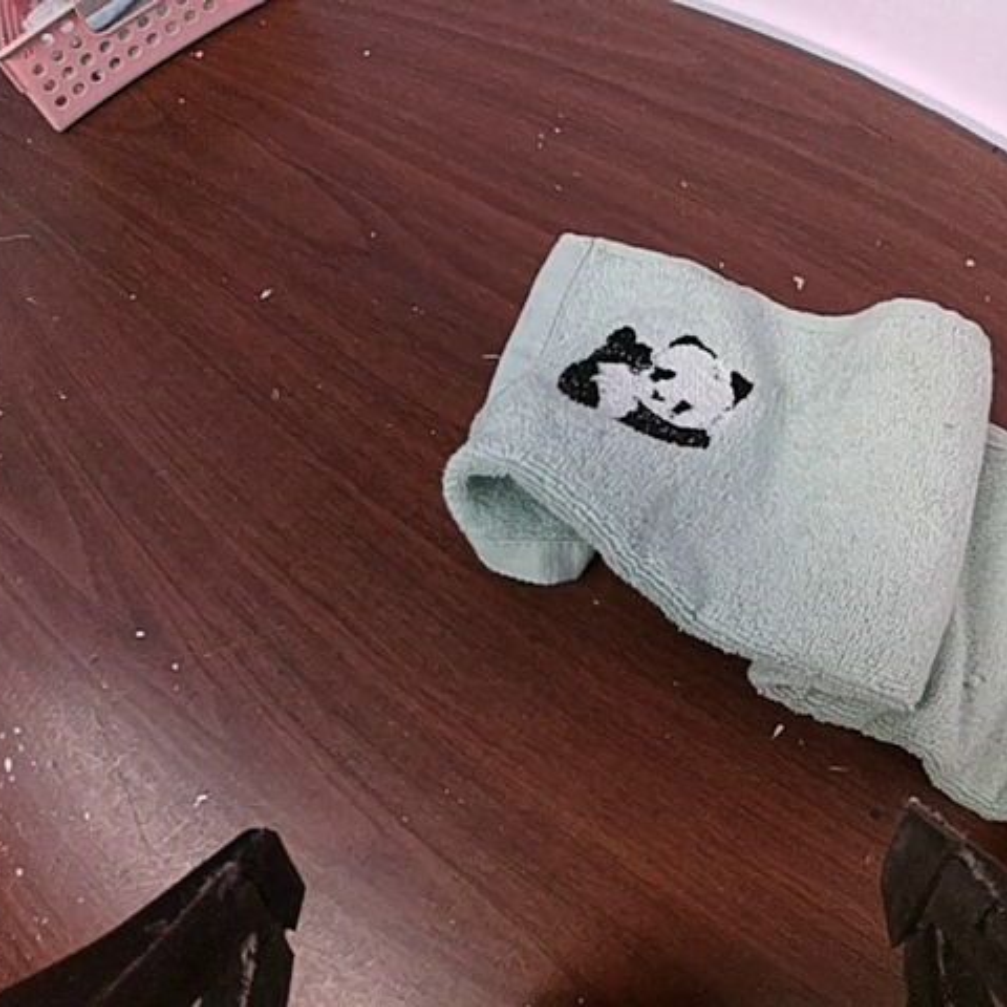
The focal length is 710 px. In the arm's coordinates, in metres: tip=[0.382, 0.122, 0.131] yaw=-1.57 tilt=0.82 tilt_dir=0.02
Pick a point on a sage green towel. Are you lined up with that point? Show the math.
Sage green towel: at (783, 483)
Where the gripper would land if lowered straight down: (605, 830)
Gap right in the picture ~ 0.060 m
Gap up in the picture ~ 0.105 m
Picture right, in the arm's axes = (cos(yaw), sin(yaw)) = (cos(-1.57), sin(-1.57)) = (0.001, -1.000)
Picture up, in the arm's axes = (-sin(yaw), cos(yaw)) = (1.000, 0.001)
Move = gap right * picture right + gap up * picture up = 0.060 * (0.001, -1.000) + 0.105 * (1.000, 0.001) = (0.105, -0.060) m
New position = tip + move = (0.382, 0.122) + (0.105, -0.060) = (0.487, 0.062) m
Length of the move = sqrt(0.105**2 + (-0.060)**2) = 0.121 m
Lined up (within 0.02 m)? 0.121 >= 0.02, so no
